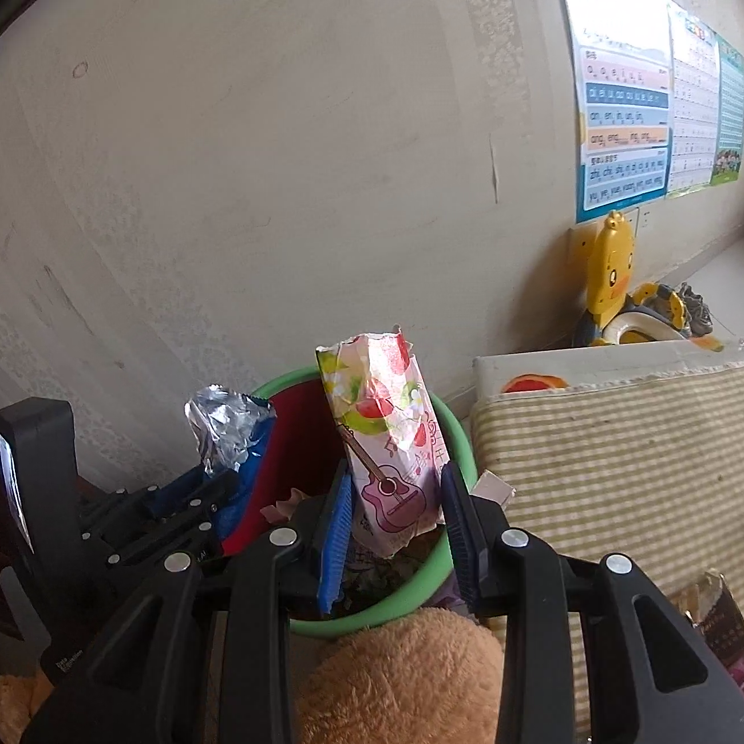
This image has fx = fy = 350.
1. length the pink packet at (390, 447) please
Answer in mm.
76 mm
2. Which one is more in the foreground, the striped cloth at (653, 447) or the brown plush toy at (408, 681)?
the brown plush toy
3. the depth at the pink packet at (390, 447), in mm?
113 mm
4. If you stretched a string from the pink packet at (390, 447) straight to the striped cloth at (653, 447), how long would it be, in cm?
26.5 cm
